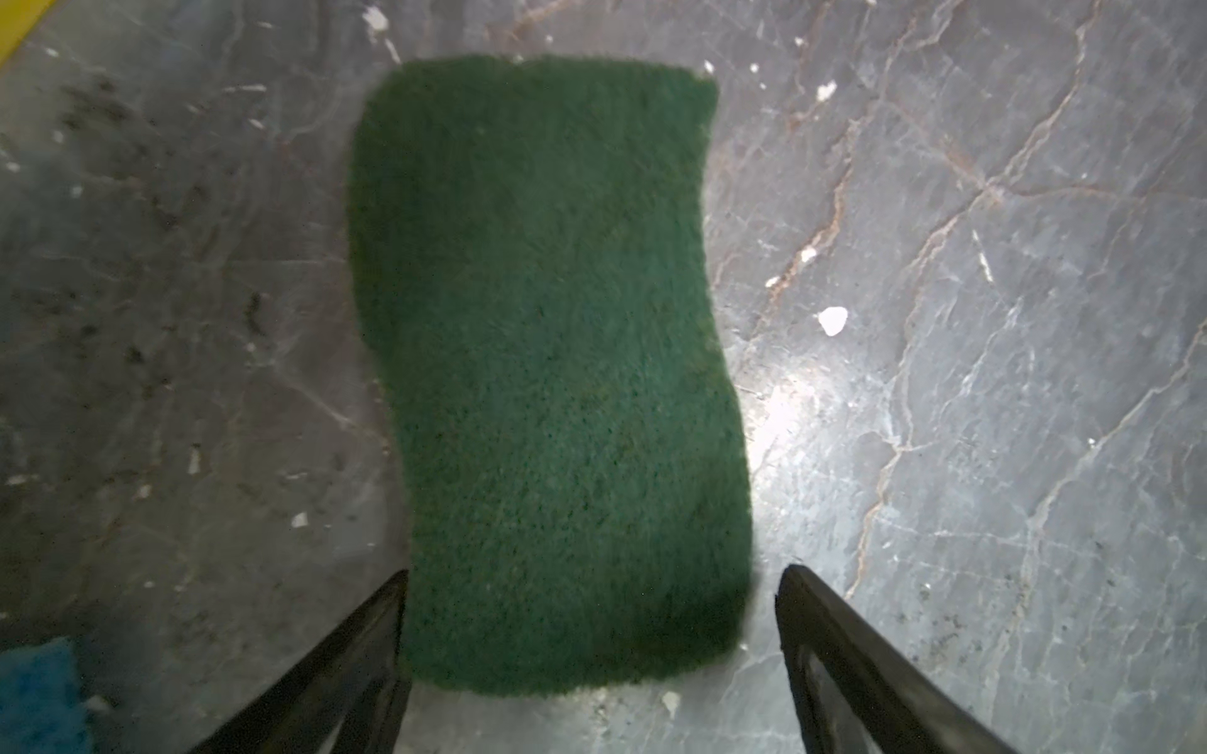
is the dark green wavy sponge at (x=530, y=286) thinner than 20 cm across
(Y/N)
Y

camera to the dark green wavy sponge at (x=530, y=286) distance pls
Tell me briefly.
Around 9.9 cm.

